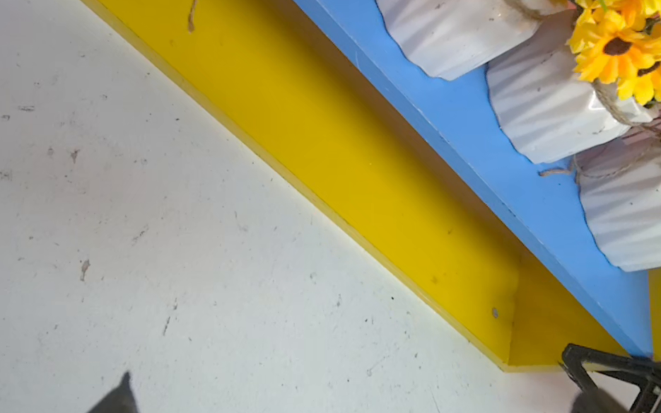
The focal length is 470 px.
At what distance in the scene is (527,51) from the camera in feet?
0.918

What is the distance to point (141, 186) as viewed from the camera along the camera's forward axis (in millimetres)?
307

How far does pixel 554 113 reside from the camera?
0.276 metres

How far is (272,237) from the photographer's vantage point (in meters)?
0.357

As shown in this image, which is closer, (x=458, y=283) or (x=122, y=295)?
(x=122, y=295)

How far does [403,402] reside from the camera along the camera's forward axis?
39.8 centimetres

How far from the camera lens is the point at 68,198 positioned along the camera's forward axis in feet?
0.925

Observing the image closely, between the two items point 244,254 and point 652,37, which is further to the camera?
point 244,254

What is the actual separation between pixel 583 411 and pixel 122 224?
0.268 m

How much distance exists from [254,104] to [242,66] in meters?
0.029

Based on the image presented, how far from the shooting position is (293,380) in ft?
1.127

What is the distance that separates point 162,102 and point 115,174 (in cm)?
5.9

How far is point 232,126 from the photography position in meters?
0.350

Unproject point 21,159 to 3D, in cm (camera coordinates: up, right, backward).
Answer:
(2.6, -17.2, -27.1)

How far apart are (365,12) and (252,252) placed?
175mm

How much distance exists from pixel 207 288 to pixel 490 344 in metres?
0.286

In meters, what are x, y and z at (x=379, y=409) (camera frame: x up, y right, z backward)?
(-0.143, 0.038, -0.382)

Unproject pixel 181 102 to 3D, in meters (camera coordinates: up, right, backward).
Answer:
(0.070, -0.105, -0.335)

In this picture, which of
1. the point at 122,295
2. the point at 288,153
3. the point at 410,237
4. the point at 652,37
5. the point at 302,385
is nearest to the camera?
the point at 652,37

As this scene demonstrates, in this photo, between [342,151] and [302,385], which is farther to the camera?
[342,151]

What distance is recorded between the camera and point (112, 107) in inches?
12.05

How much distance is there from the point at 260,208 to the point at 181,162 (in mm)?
65

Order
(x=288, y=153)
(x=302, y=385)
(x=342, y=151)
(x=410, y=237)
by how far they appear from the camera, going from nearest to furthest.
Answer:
(x=302, y=385)
(x=288, y=153)
(x=342, y=151)
(x=410, y=237)
